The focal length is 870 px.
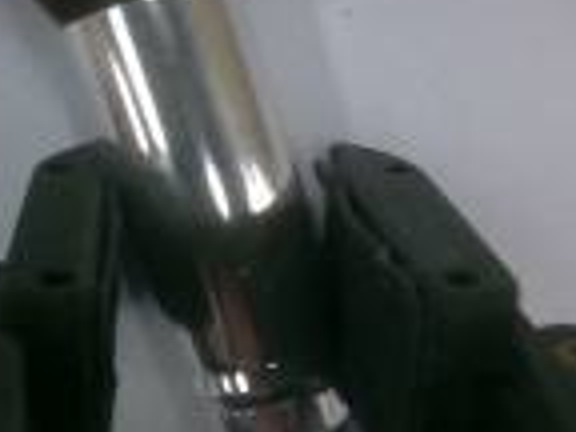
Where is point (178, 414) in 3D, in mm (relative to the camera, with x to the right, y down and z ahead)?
(-14, 25, 112)

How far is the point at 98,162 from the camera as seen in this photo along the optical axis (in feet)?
0.29

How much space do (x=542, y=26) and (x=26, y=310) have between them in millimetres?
73

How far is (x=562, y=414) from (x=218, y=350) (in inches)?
1.36

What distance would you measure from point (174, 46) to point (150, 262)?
0.02 metres

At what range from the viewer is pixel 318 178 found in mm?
108

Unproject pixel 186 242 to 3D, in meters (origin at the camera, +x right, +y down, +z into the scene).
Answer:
(-0.010, 0.002, 0.084)

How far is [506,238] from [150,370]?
0.154 ft

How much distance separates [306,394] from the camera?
0.09m

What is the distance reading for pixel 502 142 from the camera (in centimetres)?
11.2

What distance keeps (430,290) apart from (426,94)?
0.142 ft

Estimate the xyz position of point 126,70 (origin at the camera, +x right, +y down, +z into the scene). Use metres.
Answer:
(-0.015, -0.014, 0.081)

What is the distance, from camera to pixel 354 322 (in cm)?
8.5

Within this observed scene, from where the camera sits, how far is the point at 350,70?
10.7 centimetres

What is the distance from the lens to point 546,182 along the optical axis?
0.372ft

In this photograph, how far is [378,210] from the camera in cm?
8.2

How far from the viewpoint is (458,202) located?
11.2 cm
